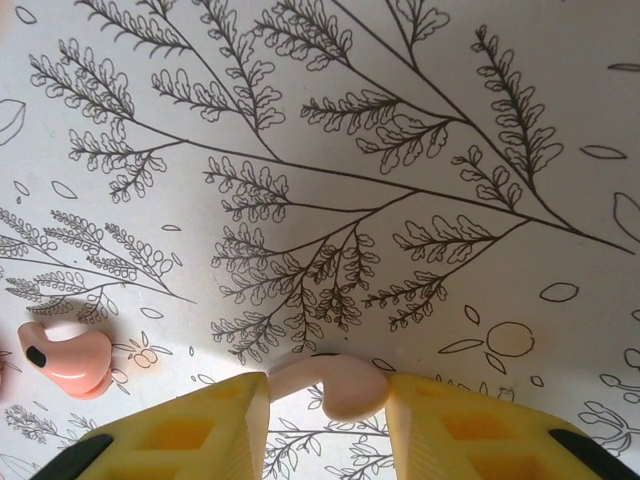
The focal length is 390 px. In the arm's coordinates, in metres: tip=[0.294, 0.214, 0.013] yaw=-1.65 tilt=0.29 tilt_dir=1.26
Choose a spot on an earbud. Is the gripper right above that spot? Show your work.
Earbud: at (354, 385)
Going straight down, the gripper lands at: (327, 388)
Gap right in the picture ≈ 0.007 m
Gap up in the picture ≈ 0.005 m
Picture right, in the arm's axes = (cos(yaw), sin(yaw)) = (cos(-1.65), sin(-1.65)) = (-0.079, -0.997)
Picture up, in the arm's axes = (-sin(yaw), cos(yaw)) = (0.997, -0.079)
Move = gap right × picture right + gap up × picture up = 0.007 × (-0.079, -0.997) + 0.005 × (0.997, -0.079) = (0.004, -0.007) m
Goal = tip + move = (0.294, 0.214) + (0.004, -0.007) = (0.298, 0.207) m
Length of the move = √(0.004² + (-0.007)²) = 0.008 m
Lined up (within 0.02 m)? 0.008 < 0.02, so yes
